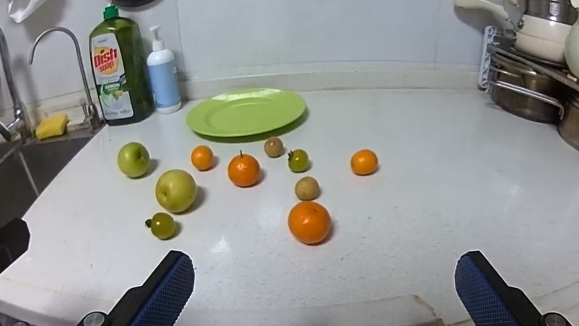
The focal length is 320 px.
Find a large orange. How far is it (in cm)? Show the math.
Pixel: (310, 223)
Opposite edges: (287, 222), (330, 222)
Apparent span = 330 - 287 = 43 px
Real span: about 4.1 cm
Distance = focal length * real span / apparent span = 320 * 4.1 / 43 = 30.5 cm
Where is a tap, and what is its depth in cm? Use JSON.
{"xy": [89, 109], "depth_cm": 57.4}
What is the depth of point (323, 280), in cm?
26.7
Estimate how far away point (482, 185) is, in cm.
38.5
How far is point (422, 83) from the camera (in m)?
0.72
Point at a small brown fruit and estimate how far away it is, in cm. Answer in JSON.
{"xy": [307, 188], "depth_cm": 35.7}
